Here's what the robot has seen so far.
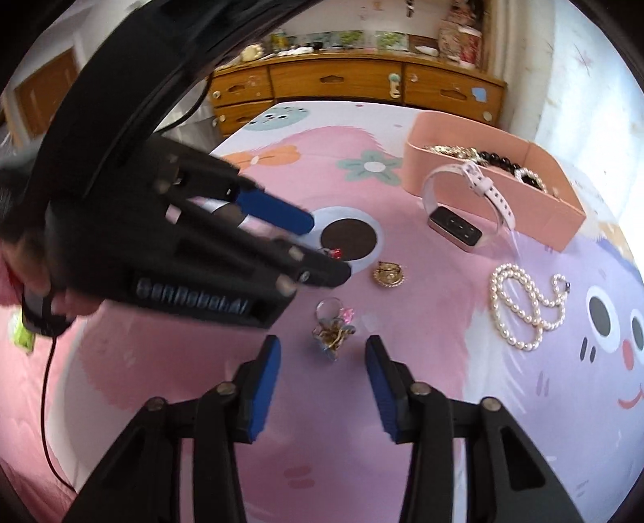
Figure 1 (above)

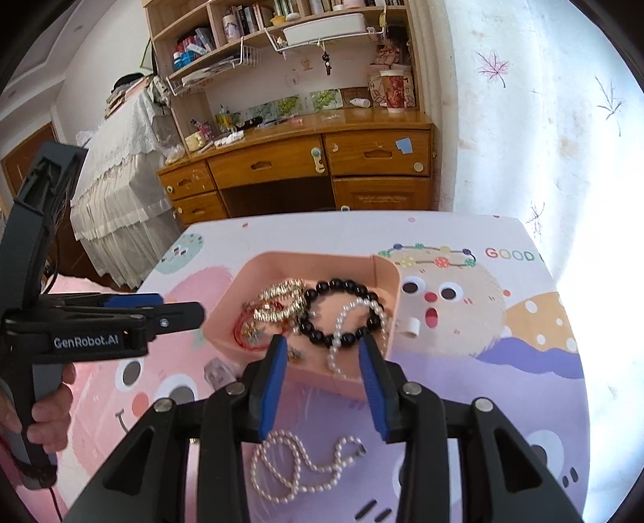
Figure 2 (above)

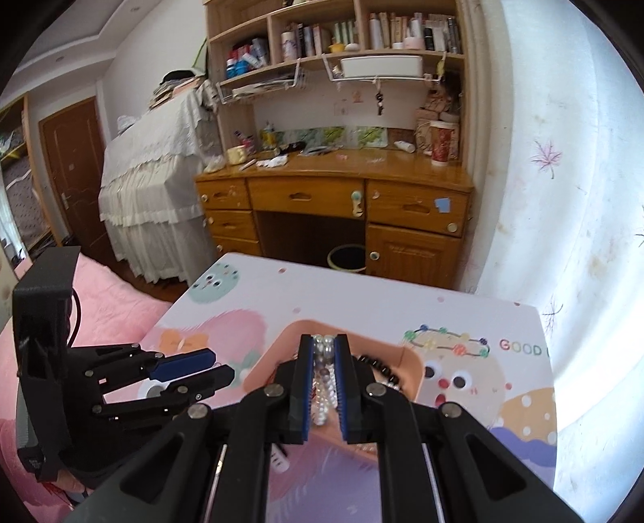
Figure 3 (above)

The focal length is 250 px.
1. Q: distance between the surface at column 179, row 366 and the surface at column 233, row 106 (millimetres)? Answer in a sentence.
The distance from the surface at column 179, row 366 to the surface at column 233, row 106 is 1403 millimeters.
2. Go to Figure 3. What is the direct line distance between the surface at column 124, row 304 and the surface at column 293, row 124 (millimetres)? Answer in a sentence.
The surface at column 124, row 304 and the surface at column 293, row 124 are 1224 millimeters apart.
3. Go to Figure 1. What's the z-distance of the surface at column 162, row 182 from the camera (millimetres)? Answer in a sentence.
The picture puts the surface at column 162, row 182 at a depth of 76 millimeters.
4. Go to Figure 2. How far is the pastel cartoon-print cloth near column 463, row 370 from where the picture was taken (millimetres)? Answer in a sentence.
The z-distance from the camera to the pastel cartoon-print cloth near column 463, row 370 is 182 millimeters.
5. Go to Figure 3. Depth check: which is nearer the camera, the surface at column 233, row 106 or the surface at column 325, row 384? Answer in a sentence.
Looking at the surface at column 233, row 106 and the surface at column 325, row 384, what sits nearer the lens is the surface at column 325, row 384.
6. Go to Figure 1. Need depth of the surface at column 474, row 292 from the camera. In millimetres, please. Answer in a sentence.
From where the picture was taken, the surface at column 474, row 292 is about 141 millimeters away.
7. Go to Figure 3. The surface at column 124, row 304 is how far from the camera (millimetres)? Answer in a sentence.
The distance from the camera to the surface at column 124, row 304 is 618 millimeters.
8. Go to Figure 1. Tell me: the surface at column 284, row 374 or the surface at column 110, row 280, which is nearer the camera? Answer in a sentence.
Depth-wise, of the surface at column 284, row 374 and the surface at column 110, row 280, the nearer is the surface at column 110, row 280.
